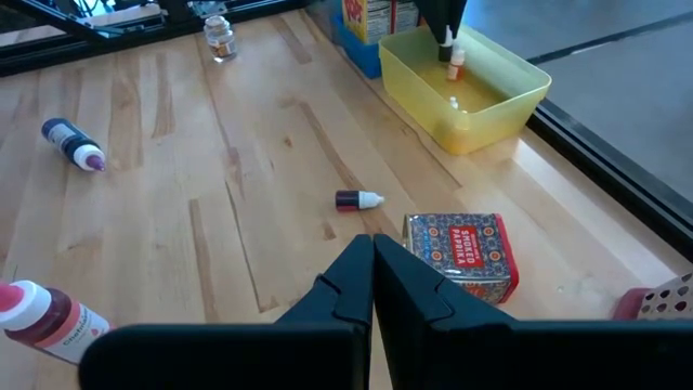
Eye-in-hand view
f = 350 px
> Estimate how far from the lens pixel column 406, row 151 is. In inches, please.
About 16.3 in
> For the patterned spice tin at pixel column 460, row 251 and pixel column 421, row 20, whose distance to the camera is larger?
Pixel column 421, row 20
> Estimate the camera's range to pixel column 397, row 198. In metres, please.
About 0.369 m
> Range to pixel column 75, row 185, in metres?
About 0.409 m
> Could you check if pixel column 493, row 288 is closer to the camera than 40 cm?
Yes
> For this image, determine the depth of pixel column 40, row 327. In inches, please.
About 8.7 in
